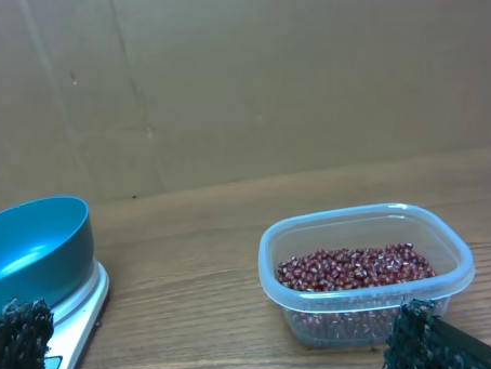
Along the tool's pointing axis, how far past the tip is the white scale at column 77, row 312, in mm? The white scale at column 77, row 312 is 201 millimeters ahead.
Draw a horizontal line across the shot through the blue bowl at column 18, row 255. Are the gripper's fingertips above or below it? The gripper's fingertips appear below the blue bowl at column 18, row 255 in the shot.
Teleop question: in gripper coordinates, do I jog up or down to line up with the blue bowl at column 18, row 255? To aim directly at the blue bowl at column 18, row 255, the end effector must shift, in its own frame, down.
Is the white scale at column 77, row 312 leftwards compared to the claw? yes
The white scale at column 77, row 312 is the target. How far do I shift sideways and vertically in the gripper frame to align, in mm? It's 151 millimeters to the left and 188 millimeters down in the gripper's frame.
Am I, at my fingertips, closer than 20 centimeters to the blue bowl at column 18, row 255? no
